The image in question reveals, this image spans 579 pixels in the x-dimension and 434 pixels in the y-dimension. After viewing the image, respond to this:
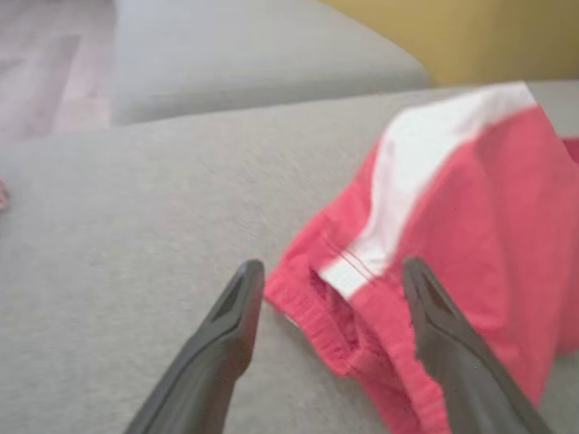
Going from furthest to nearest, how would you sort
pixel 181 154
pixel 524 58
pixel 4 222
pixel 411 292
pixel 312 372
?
pixel 524 58, pixel 181 154, pixel 4 222, pixel 312 372, pixel 411 292

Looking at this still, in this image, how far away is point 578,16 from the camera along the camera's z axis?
1.938ft

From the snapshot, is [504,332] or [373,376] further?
[373,376]

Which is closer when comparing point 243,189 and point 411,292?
point 411,292

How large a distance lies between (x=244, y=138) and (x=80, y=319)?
0.678 ft

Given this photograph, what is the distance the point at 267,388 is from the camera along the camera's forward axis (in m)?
0.166

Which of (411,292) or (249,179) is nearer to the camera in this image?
(411,292)

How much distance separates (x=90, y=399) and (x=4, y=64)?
6.727 feet

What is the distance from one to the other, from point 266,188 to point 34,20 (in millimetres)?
2784

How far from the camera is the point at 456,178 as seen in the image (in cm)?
13.4

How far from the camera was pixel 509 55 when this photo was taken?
610 millimetres

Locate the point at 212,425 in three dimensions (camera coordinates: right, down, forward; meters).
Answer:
(-0.015, 0.040, 0.068)

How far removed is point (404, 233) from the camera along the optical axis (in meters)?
0.139

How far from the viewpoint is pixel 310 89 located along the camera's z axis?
596 millimetres

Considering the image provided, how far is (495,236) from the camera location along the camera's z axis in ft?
0.431

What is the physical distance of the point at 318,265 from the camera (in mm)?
167

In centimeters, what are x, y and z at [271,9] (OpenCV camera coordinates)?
(-3.8, -47.6, 84.8)

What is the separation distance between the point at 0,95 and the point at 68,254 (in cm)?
157.2

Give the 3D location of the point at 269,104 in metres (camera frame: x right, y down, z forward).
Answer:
(-0.031, -0.178, 0.585)

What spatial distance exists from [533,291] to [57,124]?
4.677ft

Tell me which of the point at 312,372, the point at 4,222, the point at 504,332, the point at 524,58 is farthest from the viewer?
the point at 524,58

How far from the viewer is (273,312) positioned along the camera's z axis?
0.194m
